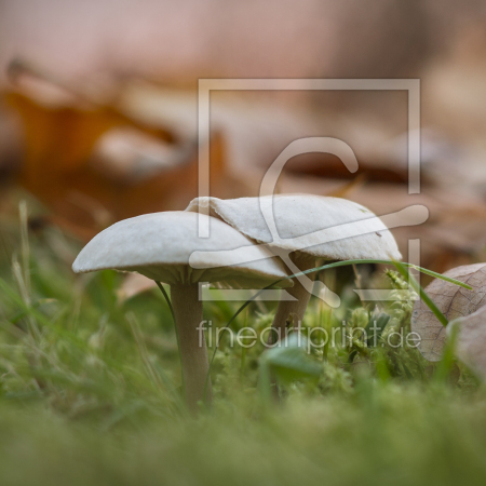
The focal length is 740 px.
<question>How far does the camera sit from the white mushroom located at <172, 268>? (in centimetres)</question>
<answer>13.0 centimetres</answer>
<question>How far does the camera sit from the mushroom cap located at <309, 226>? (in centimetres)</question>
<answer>12.8 centimetres</answer>
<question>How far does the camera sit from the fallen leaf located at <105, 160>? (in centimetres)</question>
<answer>24.9 centimetres</answer>
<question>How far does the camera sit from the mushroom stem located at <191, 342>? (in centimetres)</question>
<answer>13.6 centimetres</answer>
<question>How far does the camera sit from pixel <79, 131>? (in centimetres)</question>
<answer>25.5 centimetres</answer>
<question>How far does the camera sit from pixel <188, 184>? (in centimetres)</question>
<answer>23.6 centimetres</answer>
